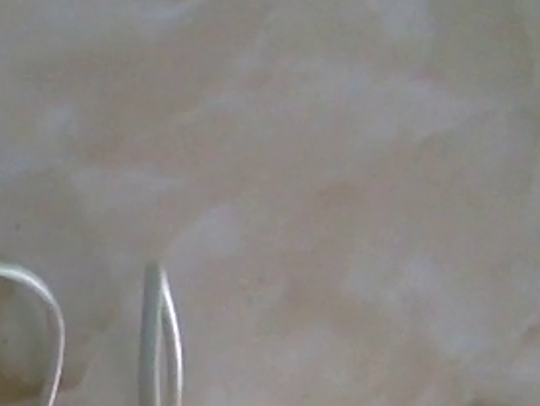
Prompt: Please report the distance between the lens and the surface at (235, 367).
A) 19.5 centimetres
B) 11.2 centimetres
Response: B) 11.2 centimetres

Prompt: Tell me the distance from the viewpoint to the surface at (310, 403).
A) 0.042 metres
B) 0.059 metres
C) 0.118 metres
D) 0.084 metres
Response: C) 0.118 metres

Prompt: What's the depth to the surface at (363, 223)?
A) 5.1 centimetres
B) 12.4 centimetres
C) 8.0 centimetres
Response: B) 12.4 centimetres

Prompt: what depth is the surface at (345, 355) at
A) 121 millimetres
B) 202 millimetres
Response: A) 121 millimetres

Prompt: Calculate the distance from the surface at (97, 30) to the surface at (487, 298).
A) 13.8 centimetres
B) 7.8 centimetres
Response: B) 7.8 centimetres

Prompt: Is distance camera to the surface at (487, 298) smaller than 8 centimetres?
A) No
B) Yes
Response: A) No

